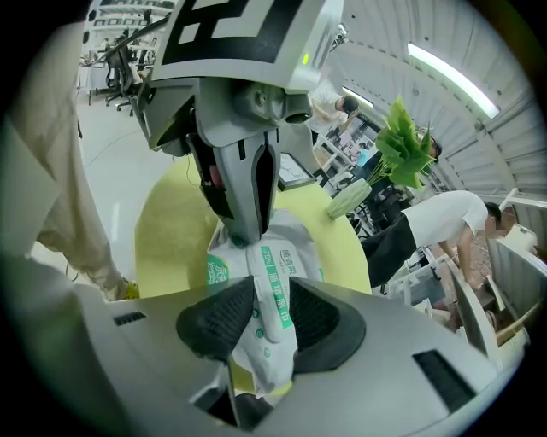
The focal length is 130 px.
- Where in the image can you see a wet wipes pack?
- (273, 282)
